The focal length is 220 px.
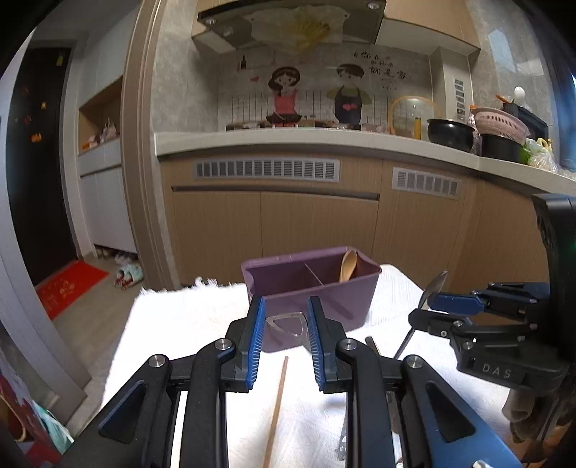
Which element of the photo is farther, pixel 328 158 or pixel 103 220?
pixel 103 220

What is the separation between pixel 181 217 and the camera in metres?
0.957

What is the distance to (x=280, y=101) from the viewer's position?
3.793 feet

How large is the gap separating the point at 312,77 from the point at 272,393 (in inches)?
57.04

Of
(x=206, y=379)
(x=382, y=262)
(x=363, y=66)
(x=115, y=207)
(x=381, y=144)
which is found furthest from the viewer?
(x=115, y=207)

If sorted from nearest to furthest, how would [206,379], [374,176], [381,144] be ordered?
[206,379] < [381,144] < [374,176]

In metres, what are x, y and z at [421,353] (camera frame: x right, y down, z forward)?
(0.206, 0.166, 0.264)

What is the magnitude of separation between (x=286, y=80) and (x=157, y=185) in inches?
37.91

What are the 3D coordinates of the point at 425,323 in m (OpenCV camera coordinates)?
(0.109, 0.062, 0.142)

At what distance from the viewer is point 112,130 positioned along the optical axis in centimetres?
124.6

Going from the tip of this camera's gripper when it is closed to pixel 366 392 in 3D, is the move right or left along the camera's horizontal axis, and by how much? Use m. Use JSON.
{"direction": "right", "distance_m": 0.024}

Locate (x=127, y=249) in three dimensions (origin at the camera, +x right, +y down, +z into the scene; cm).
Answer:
(-121.3, 3.3, 137.9)

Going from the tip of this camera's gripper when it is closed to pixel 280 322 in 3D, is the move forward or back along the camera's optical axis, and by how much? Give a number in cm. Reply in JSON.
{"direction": "forward", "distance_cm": 13.8}

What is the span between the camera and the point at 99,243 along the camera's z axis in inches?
58.50

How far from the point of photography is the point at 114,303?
1.035 metres

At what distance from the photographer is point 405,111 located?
39.03 inches

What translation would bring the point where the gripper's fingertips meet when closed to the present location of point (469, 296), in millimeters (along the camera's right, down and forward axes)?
(158, 9, 9)

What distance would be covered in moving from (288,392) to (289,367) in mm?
41

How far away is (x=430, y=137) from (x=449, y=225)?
37.6cm

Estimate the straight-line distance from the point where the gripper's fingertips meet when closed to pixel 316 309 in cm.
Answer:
2.7

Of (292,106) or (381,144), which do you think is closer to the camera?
(381,144)

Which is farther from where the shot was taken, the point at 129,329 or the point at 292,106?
the point at 292,106

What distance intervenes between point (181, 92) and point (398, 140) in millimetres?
1059

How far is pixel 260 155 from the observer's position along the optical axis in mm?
765

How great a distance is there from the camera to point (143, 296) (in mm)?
378

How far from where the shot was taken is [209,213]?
911 millimetres

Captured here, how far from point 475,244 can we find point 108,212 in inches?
87.61
